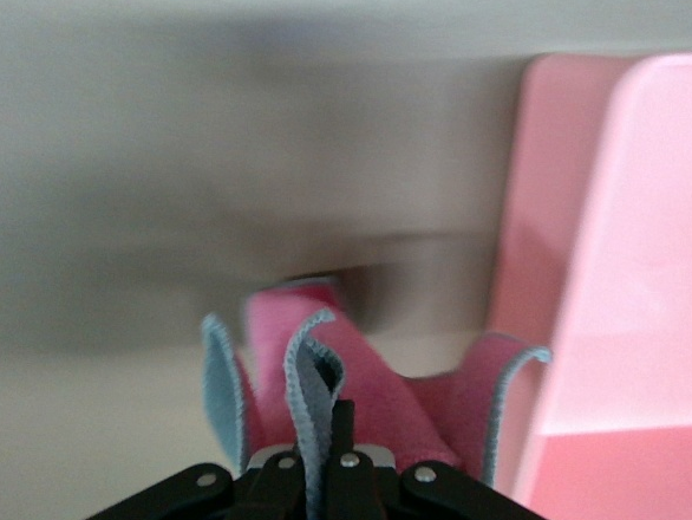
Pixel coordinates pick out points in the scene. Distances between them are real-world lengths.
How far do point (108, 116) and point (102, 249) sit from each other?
0.083 m

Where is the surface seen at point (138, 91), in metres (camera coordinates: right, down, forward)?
(-0.108, -0.088, 0.239)

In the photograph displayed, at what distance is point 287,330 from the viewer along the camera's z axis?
23.1 centimetres

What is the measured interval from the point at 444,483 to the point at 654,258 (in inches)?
11.10

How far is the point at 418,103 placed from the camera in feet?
0.822

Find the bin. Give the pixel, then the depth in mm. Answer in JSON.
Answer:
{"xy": [641, 267], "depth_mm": 309}

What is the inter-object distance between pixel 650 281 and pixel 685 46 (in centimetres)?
15.4

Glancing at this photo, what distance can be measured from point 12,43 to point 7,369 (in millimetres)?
217

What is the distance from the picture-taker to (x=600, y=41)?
239 mm

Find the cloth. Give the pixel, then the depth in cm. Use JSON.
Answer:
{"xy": [389, 384], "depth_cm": 16.8}

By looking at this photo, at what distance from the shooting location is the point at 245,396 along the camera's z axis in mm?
158

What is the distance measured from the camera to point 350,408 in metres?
0.152

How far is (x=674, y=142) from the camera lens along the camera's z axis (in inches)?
10.57

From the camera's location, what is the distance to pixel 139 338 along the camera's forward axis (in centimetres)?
31.6

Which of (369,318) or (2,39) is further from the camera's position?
(369,318)

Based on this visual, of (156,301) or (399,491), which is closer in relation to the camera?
(399,491)

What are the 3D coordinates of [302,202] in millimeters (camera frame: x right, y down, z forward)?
(-26, -34, 276)

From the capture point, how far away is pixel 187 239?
0.282 m

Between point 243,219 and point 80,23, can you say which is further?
point 243,219
